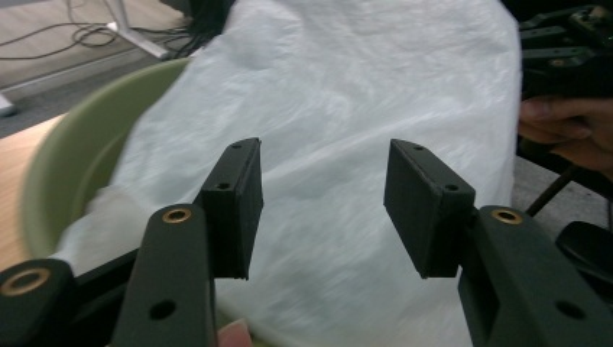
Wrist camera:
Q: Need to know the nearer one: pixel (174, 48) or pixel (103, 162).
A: That would be pixel (103, 162).
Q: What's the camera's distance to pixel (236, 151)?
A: About 103 millimeters.
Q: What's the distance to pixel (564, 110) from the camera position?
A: Somewhere near 224 millimeters.
